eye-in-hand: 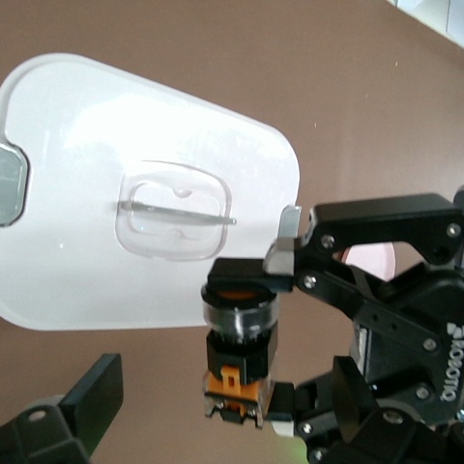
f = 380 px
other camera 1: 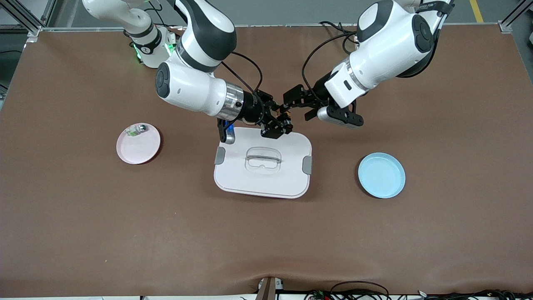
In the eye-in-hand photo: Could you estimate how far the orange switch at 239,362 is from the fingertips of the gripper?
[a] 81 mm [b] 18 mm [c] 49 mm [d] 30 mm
b
